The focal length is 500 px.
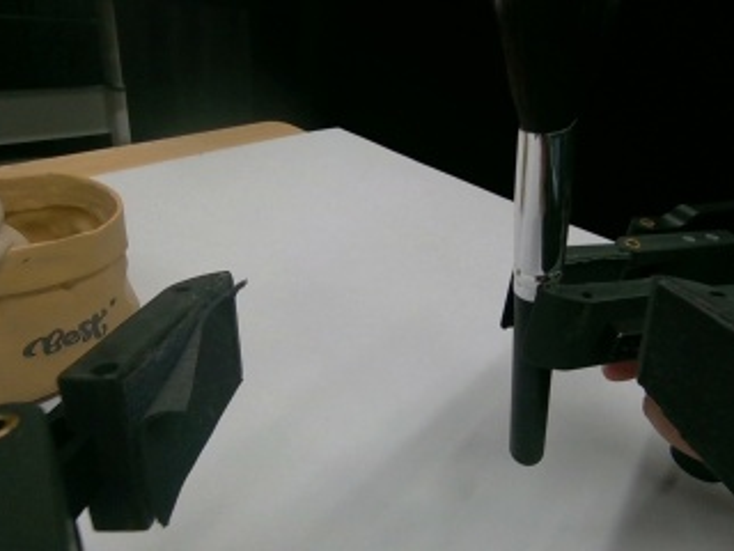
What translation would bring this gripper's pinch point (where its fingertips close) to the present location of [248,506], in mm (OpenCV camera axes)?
(-62, 86, 87)

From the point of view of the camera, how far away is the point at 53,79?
1484mm

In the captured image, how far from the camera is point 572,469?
234 mm

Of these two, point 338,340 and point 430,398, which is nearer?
point 430,398

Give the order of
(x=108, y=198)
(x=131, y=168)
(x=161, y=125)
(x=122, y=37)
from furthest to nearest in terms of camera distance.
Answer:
(x=161, y=125) → (x=122, y=37) → (x=131, y=168) → (x=108, y=198)

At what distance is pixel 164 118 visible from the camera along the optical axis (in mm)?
1766

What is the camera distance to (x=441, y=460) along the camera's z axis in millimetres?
229

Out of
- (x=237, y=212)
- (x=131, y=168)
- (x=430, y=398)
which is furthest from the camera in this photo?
(x=131, y=168)

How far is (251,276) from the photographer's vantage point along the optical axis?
330 mm

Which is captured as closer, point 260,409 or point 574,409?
point 260,409

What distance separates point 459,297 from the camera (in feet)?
1.132

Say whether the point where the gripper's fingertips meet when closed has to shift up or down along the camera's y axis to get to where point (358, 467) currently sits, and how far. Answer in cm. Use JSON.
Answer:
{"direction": "down", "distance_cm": 7.9}

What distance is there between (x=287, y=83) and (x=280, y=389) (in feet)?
4.572

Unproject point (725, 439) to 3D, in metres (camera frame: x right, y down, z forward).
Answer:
(0.052, 0.024, 0.068)

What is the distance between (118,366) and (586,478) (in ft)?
0.756

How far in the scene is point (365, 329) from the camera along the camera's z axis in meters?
0.302

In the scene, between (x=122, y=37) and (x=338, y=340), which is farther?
(x=122, y=37)

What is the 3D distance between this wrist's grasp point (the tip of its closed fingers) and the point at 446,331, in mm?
204

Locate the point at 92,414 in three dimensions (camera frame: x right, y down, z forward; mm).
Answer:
(-36, 18, 66)

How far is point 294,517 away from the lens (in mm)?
196

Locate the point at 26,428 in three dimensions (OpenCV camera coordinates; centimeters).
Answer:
(-4.2, 1.9, 6.3)

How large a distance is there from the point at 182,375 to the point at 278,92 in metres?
1.555

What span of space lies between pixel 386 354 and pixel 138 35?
5.602 ft

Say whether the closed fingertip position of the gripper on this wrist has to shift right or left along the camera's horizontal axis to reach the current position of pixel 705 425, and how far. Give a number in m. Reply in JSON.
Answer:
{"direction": "right", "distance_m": 0.036}

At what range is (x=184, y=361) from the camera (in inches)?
3.14

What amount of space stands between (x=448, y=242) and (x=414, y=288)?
0.081 meters

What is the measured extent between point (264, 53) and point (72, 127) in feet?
2.098
